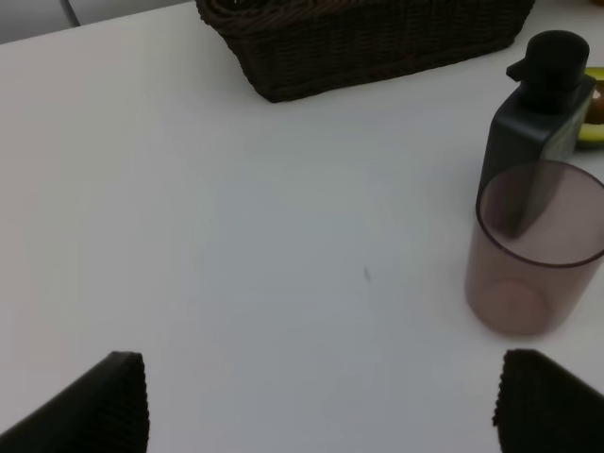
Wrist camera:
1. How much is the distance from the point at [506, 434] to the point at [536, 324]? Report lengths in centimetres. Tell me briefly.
That's roughly 25 cm.
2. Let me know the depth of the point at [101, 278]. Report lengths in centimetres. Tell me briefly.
I'd estimate 42 cm.
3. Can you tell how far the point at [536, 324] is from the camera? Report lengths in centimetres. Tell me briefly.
Roughly 34 cm from the viewpoint.
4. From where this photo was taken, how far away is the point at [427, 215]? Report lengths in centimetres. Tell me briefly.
I'd estimate 42 cm.
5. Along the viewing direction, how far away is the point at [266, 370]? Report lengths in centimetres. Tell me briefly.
Depth: 36 cm.
